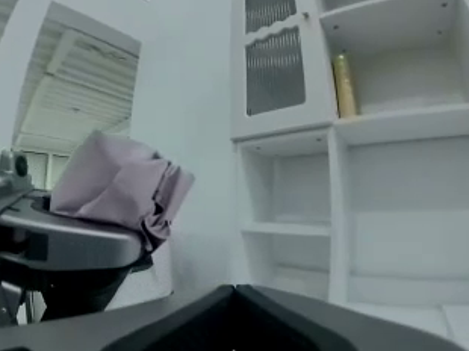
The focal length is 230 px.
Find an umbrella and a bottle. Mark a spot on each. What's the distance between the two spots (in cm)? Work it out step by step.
Umbrella: at (115, 180), depth ≈ 14.1 cm
Bottle: at (345, 86), depth ≈ 55.7 cm
Offset in the image plane ≈ 45.4 cm
Depth offset = 55.7 − 14.1 = 41.6 cm
Distance = √(offset in the image plane² + depth offset²) = √(45.4² + 41.6²) = 61.6 cm
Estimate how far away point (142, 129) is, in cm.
148.5
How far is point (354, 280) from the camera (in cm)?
64.6
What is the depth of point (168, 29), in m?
1.43
